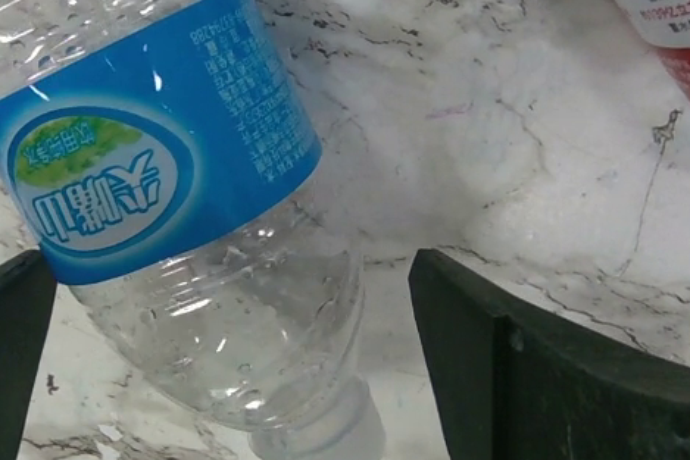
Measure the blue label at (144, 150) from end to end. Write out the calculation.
Actual span ≈ 5.7 cm
Edge pixels: (22, 212), (287, 79)
Apparent span = √((287 - 22)² + (212 - 79)²) = 297 px
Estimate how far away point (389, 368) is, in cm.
18.8
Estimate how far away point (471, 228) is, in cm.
16.7
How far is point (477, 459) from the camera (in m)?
0.11
